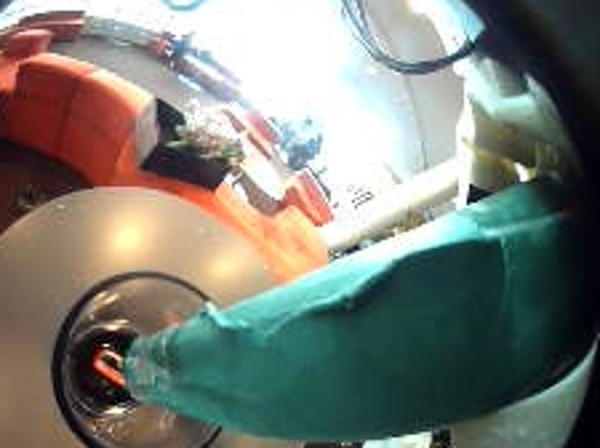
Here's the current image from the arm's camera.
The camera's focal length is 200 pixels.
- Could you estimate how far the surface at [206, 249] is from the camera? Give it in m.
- 0.482 m
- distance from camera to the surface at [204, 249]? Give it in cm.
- 47.4 cm
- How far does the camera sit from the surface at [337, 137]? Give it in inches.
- 212.7 in
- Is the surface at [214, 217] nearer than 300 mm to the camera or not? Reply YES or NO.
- NO
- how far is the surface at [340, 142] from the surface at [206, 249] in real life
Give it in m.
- 5.615 m
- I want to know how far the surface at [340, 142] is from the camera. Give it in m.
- 5.453 m
